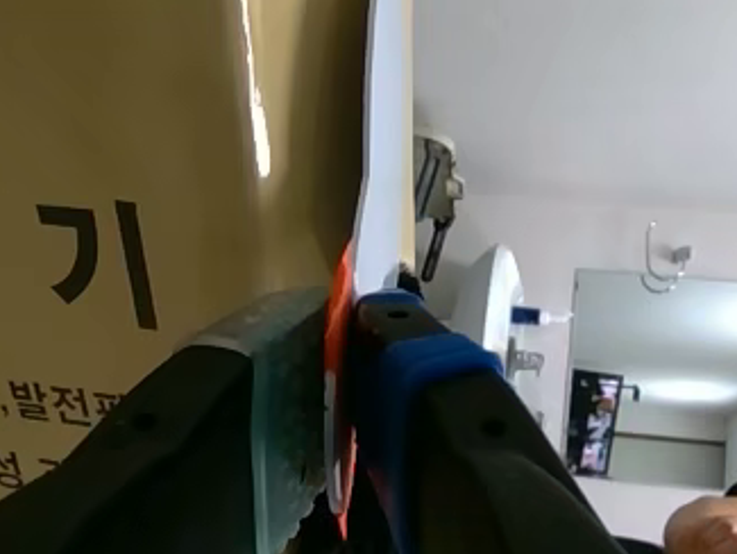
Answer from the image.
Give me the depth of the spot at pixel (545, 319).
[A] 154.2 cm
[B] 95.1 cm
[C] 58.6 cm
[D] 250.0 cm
D
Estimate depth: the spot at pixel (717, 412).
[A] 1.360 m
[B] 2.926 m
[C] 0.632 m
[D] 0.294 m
B
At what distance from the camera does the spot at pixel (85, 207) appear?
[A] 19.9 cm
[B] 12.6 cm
B
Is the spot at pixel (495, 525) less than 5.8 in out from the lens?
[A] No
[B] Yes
B
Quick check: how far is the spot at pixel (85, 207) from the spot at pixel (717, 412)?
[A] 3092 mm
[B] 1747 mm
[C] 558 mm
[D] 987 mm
A
